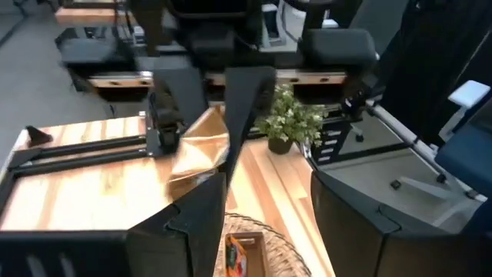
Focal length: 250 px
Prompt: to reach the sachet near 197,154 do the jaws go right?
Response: no

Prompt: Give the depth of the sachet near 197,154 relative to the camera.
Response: 116 mm

